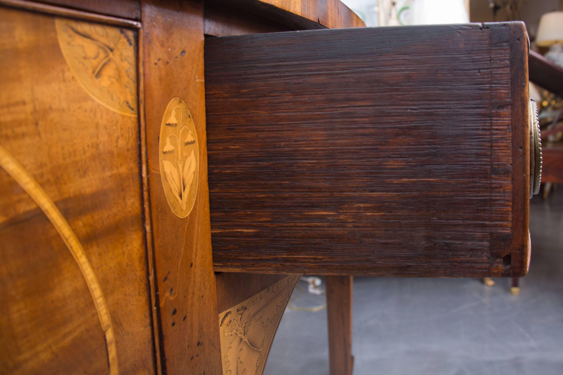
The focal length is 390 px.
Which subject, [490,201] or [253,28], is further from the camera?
[253,28]

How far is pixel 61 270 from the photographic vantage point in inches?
9.3

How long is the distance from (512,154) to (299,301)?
1.50m

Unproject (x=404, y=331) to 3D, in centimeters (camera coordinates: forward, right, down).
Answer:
(138, 43, 50)

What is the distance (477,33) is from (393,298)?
152 centimetres

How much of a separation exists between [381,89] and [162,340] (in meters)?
0.26

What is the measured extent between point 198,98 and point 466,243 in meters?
0.25

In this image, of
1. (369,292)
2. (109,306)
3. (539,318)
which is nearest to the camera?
(109,306)

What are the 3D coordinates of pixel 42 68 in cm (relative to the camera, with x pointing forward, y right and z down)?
(22, -14, -7)

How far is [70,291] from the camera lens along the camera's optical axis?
0.24 meters

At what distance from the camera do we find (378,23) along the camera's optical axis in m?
1.22

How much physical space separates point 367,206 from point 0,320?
0.25 m

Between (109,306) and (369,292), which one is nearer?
(109,306)

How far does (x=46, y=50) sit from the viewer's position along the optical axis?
0.23 m

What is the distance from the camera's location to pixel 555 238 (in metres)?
2.36

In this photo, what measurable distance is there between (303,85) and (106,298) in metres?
0.22

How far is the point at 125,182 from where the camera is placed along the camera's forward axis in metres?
0.27

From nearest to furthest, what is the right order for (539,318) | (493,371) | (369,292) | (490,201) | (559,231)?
(490,201)
(493,371)
(539,318)
(369,292)
(559,231)

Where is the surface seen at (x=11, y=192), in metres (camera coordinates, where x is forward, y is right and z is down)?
(0.21, -0.15, 0.00)

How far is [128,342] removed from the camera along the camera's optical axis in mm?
276

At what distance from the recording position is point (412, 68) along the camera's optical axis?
310 mm

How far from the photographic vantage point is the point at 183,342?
12.3 inches

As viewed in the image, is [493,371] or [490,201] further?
[493,371]
